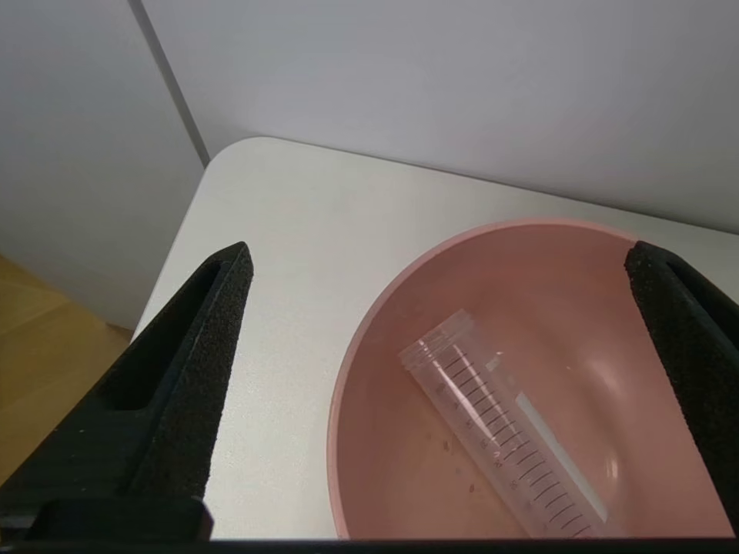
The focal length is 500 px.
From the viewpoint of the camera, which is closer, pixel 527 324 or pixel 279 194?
pixel 527 324

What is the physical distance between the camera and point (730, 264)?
251 millimetres

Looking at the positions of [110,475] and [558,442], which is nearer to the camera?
[110,475]

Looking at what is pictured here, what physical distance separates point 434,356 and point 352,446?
0.060m

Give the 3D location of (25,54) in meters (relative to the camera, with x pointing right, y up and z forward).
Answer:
(-0.173, 0.113, 0.259)

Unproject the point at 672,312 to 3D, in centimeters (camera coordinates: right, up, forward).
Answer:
(6.2, -0.7, 9.8)

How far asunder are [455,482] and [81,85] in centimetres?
27.4

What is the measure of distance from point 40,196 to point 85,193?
0.236 feet

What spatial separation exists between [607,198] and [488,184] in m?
0.065

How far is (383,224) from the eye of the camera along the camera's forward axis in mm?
255

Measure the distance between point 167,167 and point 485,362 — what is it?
0.246 metres

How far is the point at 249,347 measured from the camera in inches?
9.08

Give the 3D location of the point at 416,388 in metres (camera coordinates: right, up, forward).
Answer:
(0.019, -0.046, 0.203)

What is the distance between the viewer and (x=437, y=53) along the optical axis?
19.7cm

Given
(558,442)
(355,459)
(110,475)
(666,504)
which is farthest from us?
(558,442)

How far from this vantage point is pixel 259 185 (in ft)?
0.862

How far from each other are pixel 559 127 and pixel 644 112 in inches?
1.39

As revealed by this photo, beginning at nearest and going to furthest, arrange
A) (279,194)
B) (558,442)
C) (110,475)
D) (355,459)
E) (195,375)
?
1. (110,475)
2. (195,375)
3. (355,459)
4. (558,442)
5. (279,194)

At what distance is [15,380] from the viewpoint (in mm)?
993

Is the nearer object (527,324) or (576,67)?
(576,67)

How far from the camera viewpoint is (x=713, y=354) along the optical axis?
0.276 feet

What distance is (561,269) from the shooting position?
0.191 m

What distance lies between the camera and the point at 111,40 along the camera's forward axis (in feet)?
0.760
